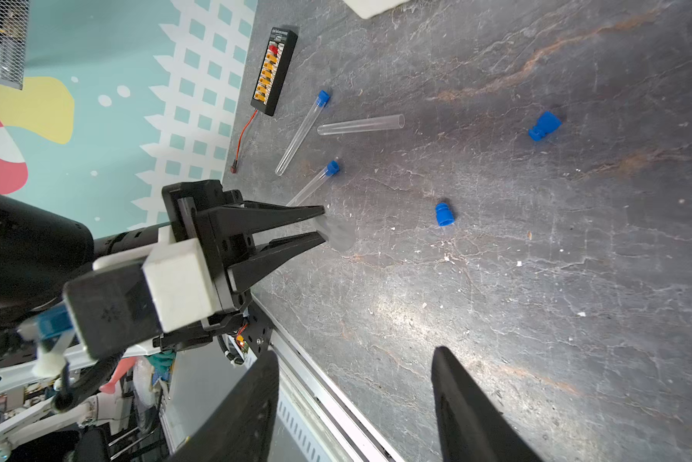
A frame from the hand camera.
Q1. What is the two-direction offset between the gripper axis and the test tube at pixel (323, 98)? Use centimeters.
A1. 5 cm left, 7 cm up

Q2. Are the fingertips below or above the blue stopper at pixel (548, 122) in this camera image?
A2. below

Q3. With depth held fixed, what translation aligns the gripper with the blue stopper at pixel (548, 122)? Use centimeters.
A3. 16 cm right, 6 cm up

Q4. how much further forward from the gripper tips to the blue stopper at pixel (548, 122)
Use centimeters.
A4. 17 cm

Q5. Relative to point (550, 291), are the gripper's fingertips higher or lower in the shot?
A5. lower

